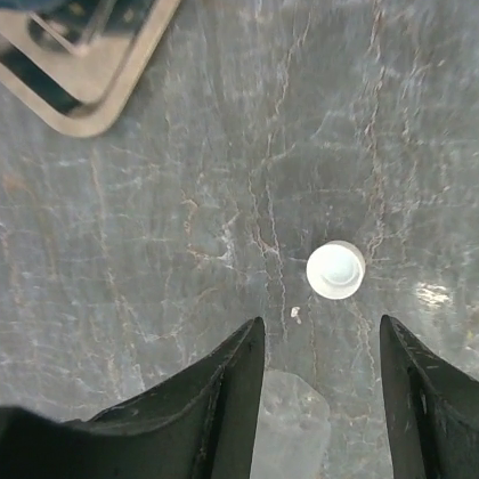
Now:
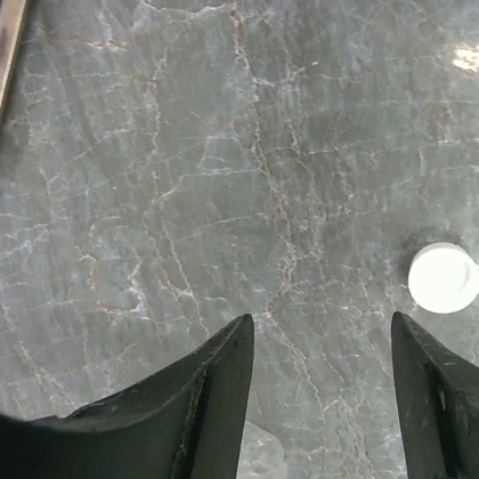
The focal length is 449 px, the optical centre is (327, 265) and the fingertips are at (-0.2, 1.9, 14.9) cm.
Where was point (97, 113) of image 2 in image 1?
[231, 74]
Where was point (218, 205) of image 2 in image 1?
[321, 175]
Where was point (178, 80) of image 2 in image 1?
[312, 57]
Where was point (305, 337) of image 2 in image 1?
[373, 309]
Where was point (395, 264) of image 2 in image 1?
[473, 257]
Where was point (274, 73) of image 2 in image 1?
[401, 65]
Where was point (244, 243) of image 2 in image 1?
[337, 214]
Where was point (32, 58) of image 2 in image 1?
[185, 17]
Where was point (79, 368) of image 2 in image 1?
[156, 302]
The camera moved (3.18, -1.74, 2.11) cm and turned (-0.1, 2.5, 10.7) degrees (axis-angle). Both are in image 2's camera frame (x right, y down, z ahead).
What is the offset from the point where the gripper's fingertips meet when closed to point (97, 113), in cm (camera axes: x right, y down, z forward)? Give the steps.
Same point in image 1: (231, 74)
Lens distortion: small
Corrected for the turn = (231, 74) rotated by (0.1, -2.5, -10.7) degrees = (176, 94)
Shift in x = 176 - 97 = 79 px
Pixels from centre = 176 - 327 = -151 px
Depth = (focal length * move right - pixels from centre * move ahead) / shift = (449 * 3.18 - (-151) * 2.11) / 79 = (1427.82 - (-318.61)) / 79 = 1746.43 / 79 = 22.1 cm
Right of the camera ~ -11.4 cm
Down from the camera ~ -7.6 cm
Offset = (right, down, depth) - fingertips = (-11.4, -7.6, 22.1) - (-0.2, 1.9, 14.9) = (-11.2, -9.5, 7.2) cm
Between the fingers? no
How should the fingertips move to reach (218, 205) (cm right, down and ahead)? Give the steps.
Same point in image 1: (321, 175)
Lens distortion: small
Corrected for the turn = (321, 175) rotated by (0.1, -2.5, -10.7) degrees = (285, 178)
Shift in x = 285 - 218 = 67 px
Pixels from centre = 285 - 327 = -42 px
Depth = (focal length * move right - pixels from centre * move ahead) / shift = (449 * 3.18 - (-42) * 2.11) / 67 = (1427.82 - (-88.62)) / 67 = 1516.44 / 67 = 22.6 cm
Right of the camera = (x - centre x) * depth / focal length = (218 - 327) * 22.6 / 449 = -5.5 cm
Down from the camera = (y - centre y) * depth / focal length = (205 - 265) * 22.6 / 449 = -3.0 cm
Offset = (right, down, depth) - fingertips = (-5.5, -3.0, 22.6) - (-0.2, 1.9, 14.9) = (-5.3, -4.9, 7.7) cm
Between the fingers? no
